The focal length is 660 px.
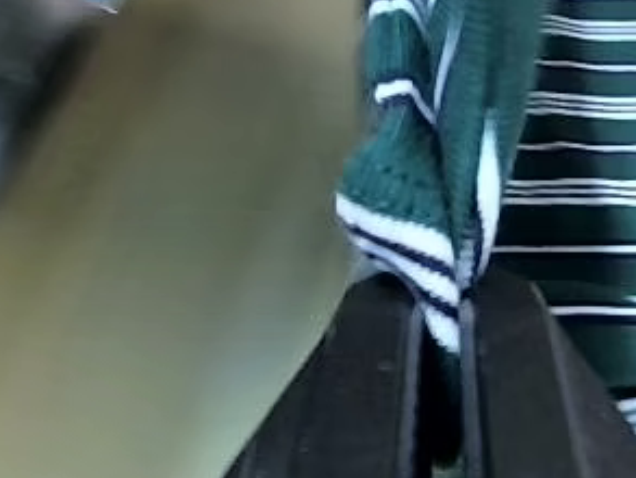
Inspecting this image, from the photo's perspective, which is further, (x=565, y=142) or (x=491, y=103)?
(x=565, y=142)

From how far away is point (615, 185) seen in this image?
0.18m

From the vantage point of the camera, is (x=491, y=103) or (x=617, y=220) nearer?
(x=491, y=103)

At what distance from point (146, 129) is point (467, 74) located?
14.5 cm

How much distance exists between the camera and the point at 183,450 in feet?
0.53

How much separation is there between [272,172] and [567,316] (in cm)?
9.4

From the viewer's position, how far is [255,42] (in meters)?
0.23

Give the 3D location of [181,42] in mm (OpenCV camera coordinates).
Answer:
(-43, -64, 226)

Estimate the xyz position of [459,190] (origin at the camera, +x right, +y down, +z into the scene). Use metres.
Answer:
(0.017, -0.006, 0.078)

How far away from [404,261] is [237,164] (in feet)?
0.43

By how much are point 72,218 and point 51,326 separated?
32mm

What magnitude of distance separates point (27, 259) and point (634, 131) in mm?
175

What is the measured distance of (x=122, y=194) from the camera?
0.651ft

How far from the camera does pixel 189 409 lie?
0.17 meters

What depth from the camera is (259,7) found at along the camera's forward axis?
0.761 feet

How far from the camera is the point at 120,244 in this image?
0.19 metres

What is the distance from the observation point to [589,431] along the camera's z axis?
0.194 ft

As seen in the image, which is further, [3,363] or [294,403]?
[3,363]

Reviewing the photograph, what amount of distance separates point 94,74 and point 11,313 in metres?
0.08

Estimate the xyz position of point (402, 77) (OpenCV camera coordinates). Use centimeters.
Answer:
(1.1, -2.2, 8.9)

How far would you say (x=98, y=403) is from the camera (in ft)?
0.55
